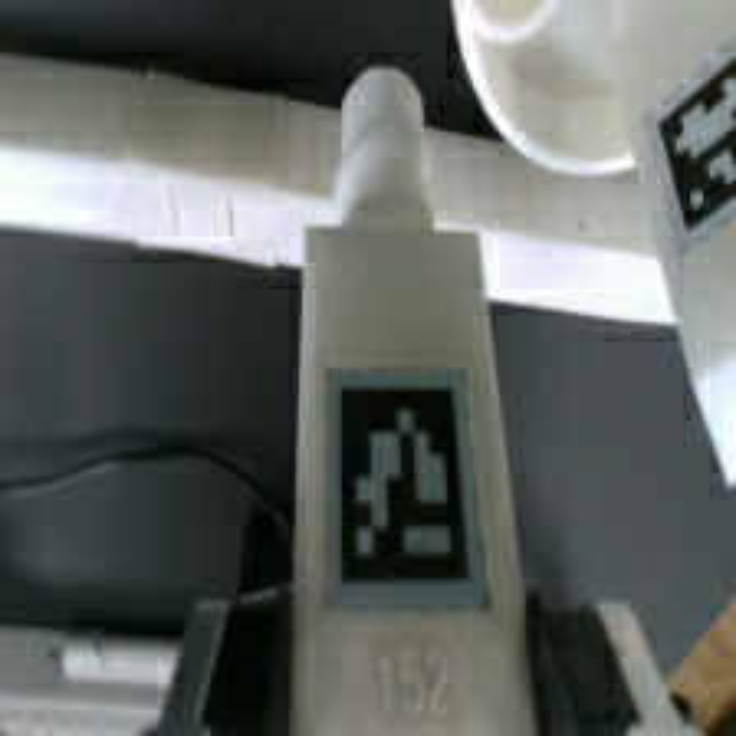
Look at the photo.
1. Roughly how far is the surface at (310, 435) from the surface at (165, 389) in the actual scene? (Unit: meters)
about 0.229 metres
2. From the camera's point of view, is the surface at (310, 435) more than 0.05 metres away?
yep
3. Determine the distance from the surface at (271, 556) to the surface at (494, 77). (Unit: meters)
about 0.225 metres
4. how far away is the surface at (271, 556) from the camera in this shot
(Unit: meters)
about 0.327 metres
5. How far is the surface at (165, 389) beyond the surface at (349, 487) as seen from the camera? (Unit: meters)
about 0.207 metres
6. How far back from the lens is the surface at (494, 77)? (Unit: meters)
about 0.169 metres
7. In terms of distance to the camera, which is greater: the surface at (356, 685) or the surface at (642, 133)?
the surface at (642, 133)
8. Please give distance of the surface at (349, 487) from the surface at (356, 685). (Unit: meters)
about 0.016 metres
